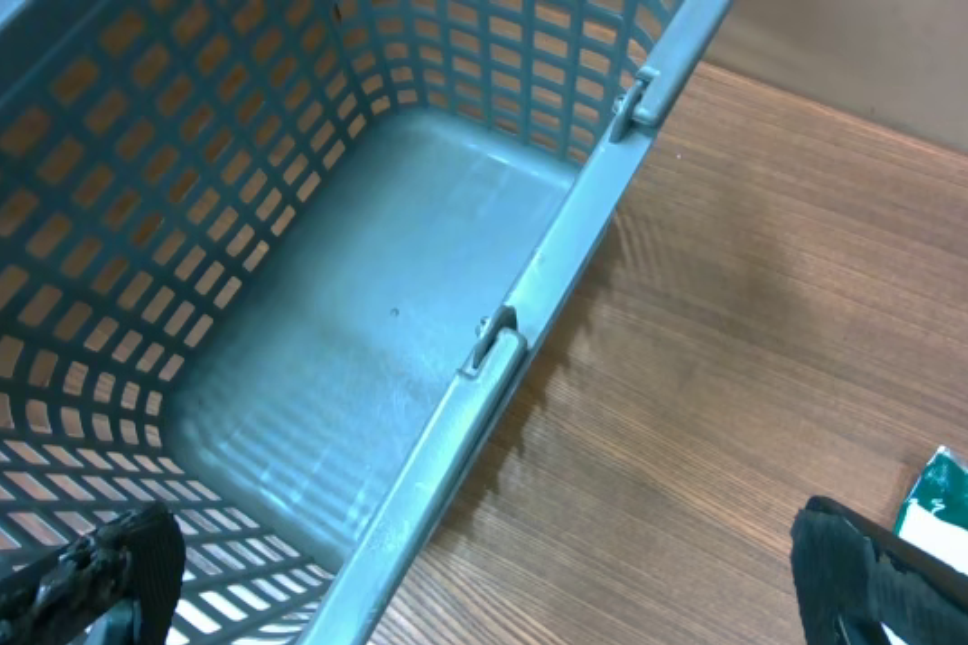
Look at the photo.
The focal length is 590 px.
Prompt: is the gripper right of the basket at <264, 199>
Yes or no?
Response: Yes

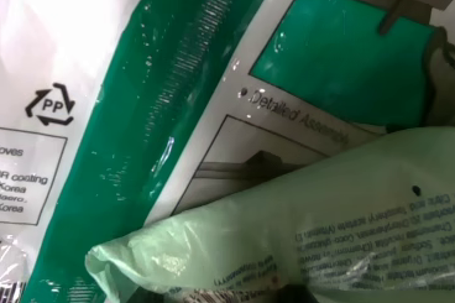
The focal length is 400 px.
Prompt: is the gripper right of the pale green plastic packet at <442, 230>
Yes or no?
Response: No

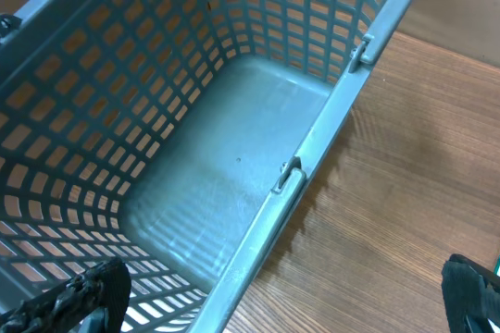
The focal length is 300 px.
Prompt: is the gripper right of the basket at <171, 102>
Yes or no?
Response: Yes

